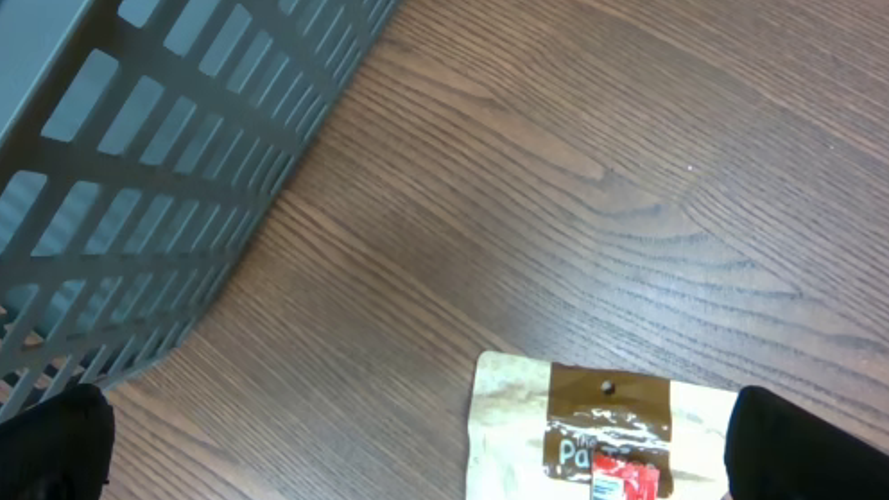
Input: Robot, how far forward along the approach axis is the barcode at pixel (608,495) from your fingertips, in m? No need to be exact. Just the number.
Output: 0.14
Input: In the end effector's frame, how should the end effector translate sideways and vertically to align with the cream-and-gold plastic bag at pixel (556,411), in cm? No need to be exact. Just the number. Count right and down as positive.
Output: [8, 18]
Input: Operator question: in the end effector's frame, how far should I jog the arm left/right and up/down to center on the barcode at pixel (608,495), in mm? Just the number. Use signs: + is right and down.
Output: [106, 201]
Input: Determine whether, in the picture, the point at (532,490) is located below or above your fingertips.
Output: below
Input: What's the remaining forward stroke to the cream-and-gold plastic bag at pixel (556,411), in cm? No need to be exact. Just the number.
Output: 18
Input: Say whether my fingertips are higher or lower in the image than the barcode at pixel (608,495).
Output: higher
